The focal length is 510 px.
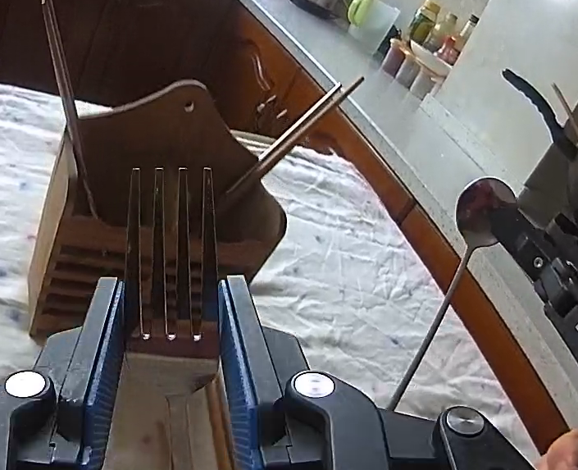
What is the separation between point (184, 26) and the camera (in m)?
1.360

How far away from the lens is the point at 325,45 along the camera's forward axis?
122.0 cm

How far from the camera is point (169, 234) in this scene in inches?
5.56

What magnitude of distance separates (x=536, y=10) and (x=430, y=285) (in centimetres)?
70.1

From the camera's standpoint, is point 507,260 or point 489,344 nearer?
point 489,344

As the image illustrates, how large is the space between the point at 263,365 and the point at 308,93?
1.031 meters

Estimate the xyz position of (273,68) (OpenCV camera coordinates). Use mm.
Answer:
(-30, -402, 1189)

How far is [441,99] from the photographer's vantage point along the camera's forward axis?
116.3 centimetres

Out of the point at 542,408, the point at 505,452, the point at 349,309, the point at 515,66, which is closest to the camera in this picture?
the point at 505,452

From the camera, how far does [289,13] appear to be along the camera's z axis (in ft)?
4.455

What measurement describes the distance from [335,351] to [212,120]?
0.849ft

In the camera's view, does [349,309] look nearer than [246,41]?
Yes

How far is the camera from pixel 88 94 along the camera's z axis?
4.568 feet

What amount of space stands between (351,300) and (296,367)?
1.529 feet

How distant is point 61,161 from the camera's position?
0.934 feet

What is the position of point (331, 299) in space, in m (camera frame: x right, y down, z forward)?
(0.046, 0.068, 0.532)

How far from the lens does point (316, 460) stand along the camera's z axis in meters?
0.073

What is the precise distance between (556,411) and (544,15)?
2.580 ft

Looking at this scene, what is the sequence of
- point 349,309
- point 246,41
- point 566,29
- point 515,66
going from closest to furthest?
point 349,309 < point 566,29 < point 515,66 < point 246,41

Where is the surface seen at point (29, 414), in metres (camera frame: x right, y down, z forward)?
(-0.039, 0.030, 0.069)

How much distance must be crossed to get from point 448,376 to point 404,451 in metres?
0.501

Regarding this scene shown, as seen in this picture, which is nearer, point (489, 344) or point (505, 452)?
point (505, 452)

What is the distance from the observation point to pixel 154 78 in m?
1.442
